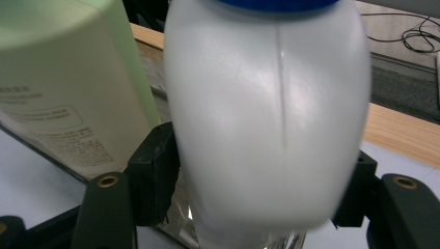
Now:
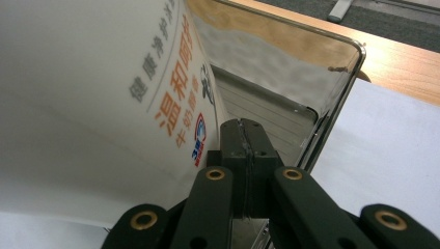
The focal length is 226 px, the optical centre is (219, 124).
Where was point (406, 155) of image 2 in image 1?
hidden
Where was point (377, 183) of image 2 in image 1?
hidden
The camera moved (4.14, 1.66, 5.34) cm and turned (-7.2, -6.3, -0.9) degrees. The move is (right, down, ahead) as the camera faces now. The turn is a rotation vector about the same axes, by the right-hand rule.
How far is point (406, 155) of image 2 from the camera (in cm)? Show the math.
In image 1: hidden, so can't triangulate
Depth by eye ≈ 17.2 cm
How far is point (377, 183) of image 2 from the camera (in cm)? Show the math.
In image 1: hidden, so can't triangulate
Depth by eye ≈ 16.4 cm
